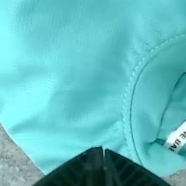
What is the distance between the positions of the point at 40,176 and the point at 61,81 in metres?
0.082

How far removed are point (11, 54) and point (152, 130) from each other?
0.080m

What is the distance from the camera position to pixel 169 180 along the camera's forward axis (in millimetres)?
208

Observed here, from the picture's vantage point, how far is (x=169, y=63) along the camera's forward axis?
170mm

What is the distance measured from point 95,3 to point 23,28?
33 millimetres

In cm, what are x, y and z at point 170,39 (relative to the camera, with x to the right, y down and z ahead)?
(3.6, -2.5, 16.1)

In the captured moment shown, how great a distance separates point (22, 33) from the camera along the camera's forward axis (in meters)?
0.159

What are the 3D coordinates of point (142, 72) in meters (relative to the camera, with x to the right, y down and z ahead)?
(0.025, -0.010, 0.175)

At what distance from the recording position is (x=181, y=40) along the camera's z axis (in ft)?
0.525

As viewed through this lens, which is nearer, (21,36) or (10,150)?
(21,36)

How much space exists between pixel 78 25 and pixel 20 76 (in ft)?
0.119

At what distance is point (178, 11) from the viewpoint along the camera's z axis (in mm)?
148

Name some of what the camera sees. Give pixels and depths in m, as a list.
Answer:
- teal shirt (55,35): 0.160 m

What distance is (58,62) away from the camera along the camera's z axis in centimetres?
16.4

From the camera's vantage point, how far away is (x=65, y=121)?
17.5 cm

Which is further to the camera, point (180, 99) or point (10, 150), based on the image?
point (10, 150)

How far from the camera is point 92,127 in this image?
0.584ft

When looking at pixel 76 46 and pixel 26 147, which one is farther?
pixel 26 147
